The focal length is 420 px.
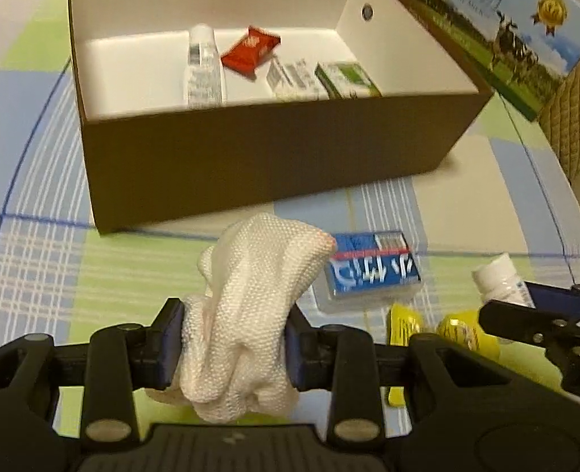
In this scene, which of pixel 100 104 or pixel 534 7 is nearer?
pixel 100 104

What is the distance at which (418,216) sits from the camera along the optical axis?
15.58 inches

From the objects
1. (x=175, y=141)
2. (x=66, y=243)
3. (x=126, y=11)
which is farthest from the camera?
(x=126, y=11)

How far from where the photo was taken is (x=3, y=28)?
0.363 meters

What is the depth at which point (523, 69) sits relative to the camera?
52.8 cm

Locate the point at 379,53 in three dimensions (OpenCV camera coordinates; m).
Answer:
(0.111, -0.211, 0.461)

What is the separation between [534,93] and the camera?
536 millimetres

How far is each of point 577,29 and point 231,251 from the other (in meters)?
0.586

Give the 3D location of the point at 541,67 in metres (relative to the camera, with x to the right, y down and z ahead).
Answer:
(0.377, -0.232, 0.506)

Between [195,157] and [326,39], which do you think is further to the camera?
[326,39]

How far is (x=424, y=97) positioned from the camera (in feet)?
0.973

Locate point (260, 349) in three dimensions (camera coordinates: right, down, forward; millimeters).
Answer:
(-8, 34, 123)

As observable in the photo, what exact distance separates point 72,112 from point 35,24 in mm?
167

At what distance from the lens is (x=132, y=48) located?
0.397 meters

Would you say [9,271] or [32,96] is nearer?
[9,271]

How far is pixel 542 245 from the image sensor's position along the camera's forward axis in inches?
17.13

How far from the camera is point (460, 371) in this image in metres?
0.088

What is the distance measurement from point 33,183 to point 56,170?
0.074 ft

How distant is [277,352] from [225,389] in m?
0.021

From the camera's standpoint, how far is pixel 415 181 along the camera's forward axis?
0.419 meters

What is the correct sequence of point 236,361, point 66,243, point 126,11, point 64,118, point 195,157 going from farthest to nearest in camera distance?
point 126,11
point 64,118
point 66,243
point 195,157
point 236,361

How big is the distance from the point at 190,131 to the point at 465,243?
293 mm

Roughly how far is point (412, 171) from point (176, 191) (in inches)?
9.45
